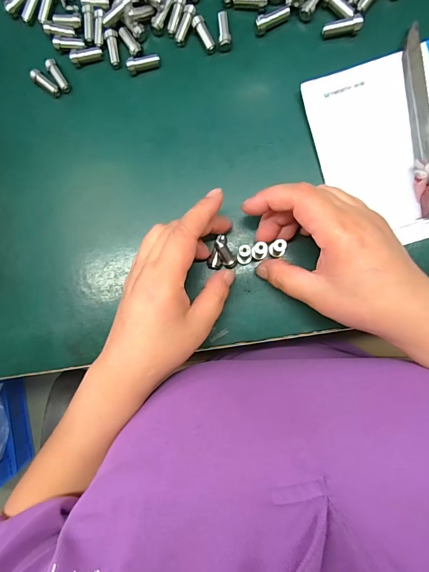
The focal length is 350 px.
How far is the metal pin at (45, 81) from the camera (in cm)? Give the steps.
Opposite edges: (30, 70), (59, 97)
True span ≈ 3.3 cm
Span in pixels = √((59 - 30)² + (97 - 70)²) = 40 px
Depth = focal length × true span / span in pixels = 350 × 3.3 / 40 = 28.9 cm
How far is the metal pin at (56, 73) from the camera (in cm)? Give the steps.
Opposite edges: (46, 59), (67, 93)
True span ≈ 3.4 cm
Span in pixels = √((67 - 46)² + (93 - 59)²) = 40 px
Depth = focal length × true span / span in pixels = 350 × 3.4 / 40 = 29.8 cm
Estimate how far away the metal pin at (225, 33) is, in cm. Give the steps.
Opposite edges: (224, 10), (224, 51)
True span ≈ 3.3 cm
Span in pixels = 51 - 10 = 41 px
Depth = focal length × true span / span in pixels = 350 × 3.3 / 41 = 28.2 cm
